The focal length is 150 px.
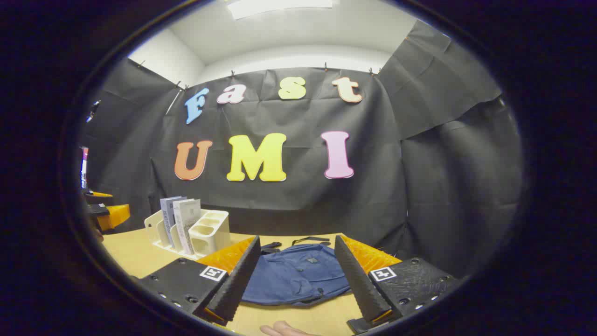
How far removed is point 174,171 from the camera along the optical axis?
33.26 inches

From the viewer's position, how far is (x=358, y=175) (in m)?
0.79

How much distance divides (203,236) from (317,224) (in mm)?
604

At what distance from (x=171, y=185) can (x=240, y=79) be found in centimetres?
107.3

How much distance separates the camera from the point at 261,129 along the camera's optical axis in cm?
87.2

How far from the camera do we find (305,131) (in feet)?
2.80

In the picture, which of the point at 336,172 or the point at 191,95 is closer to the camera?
the point at 336,172

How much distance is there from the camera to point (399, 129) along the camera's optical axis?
69.8cm

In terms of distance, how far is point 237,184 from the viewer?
0.85 meters

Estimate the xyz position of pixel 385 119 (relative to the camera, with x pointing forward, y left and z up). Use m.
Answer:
(0.753, -0.551, 0.437)

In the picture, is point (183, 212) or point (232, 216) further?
point (232, 216)

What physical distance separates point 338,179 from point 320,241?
384mm

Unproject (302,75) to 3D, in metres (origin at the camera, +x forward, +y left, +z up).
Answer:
(0.905, -0.056, 0.914)

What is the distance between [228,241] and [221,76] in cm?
144.6

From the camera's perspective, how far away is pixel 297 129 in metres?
0.86

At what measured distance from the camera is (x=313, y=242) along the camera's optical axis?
2.420ft

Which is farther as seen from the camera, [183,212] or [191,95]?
[191,95]

